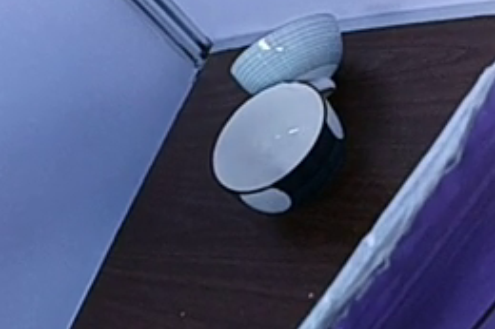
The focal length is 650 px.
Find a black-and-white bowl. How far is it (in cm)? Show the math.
Location: (278, 151)
Opposite edges: (237, 192), (327, 102)
Size in the image = sqrt((327 - 237)^2 + (192 - 102)^2) = 127 px
Actual size: about 10.2 cm
Depth = focal length * actual size / size in the image = 650 * 10.2 / 127 = 52.2 cm
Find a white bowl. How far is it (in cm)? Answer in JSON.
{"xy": [299, 52], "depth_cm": 54.1}
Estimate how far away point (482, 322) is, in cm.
11.0
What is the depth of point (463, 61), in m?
0.505
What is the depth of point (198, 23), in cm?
78.6
